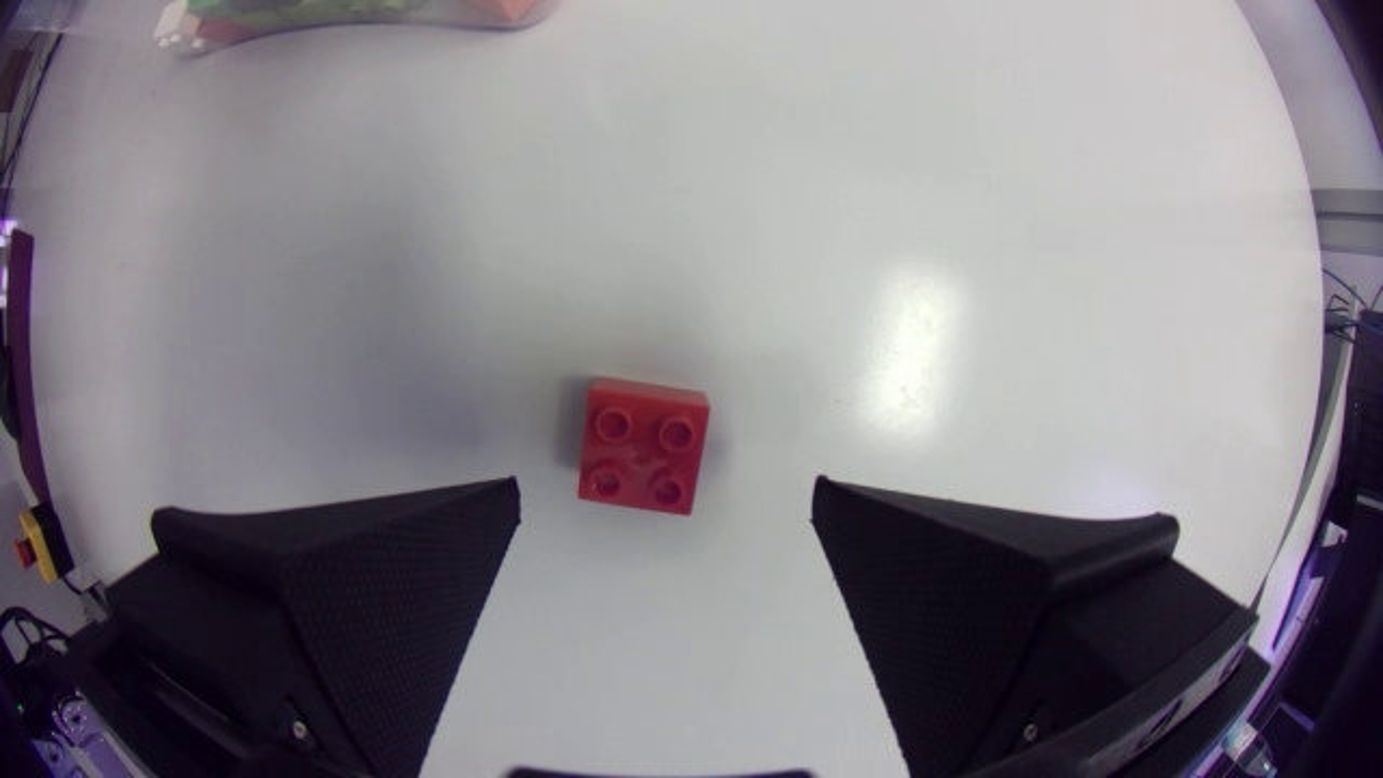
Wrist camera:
How much is the width of the red brick located at (645, 441)? Report lengths in cm. Round it. Digits only.
3
What's the camera depth reading for the red brick located at (645, 441)? Report lengths in cm. Round it. Digits only.
13
